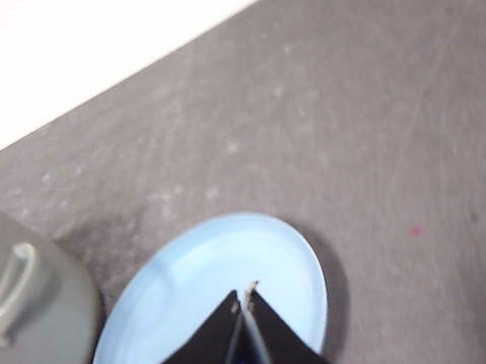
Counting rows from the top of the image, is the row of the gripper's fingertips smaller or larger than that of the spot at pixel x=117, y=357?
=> The row number is smaller for the gripper's fingertips.
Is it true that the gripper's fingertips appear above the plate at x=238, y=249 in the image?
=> No.
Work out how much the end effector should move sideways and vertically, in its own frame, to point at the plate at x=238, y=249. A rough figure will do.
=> Go 3 mm left and 98 mm down.
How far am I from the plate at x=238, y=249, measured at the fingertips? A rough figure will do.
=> About 257 mm from the plate at x=238, y=249.
